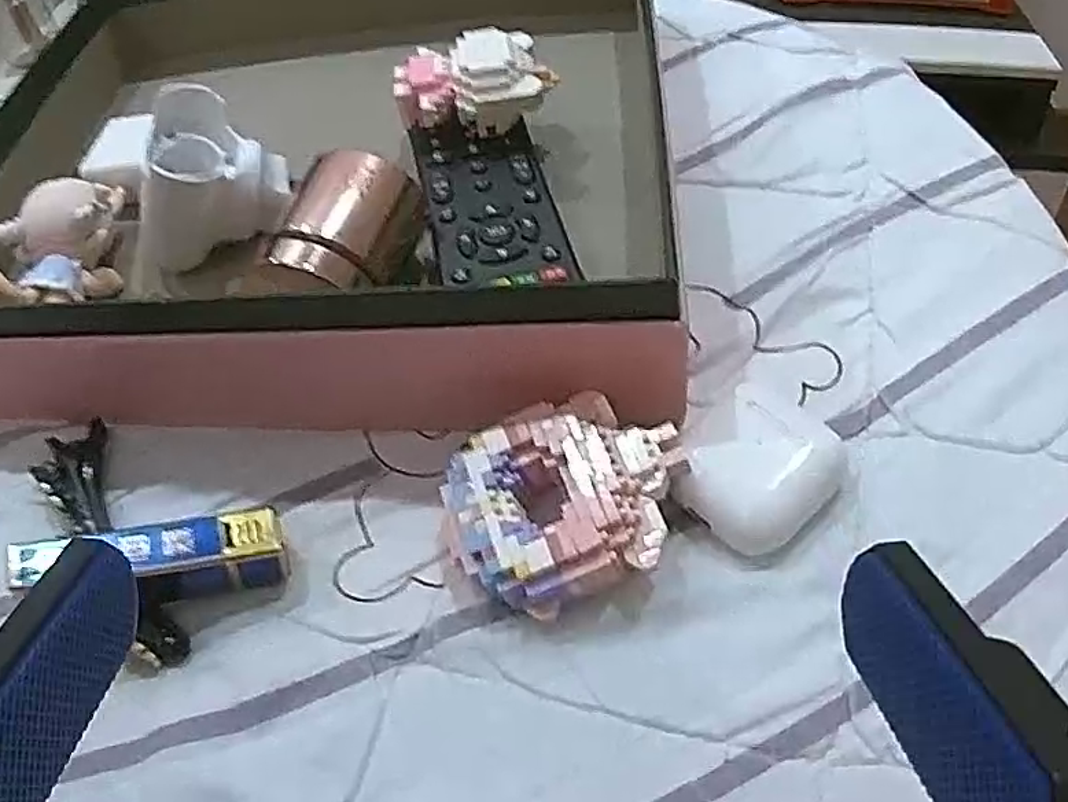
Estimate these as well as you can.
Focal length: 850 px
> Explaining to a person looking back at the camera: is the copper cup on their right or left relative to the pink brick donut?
right
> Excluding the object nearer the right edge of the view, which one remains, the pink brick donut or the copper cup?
the copper cup
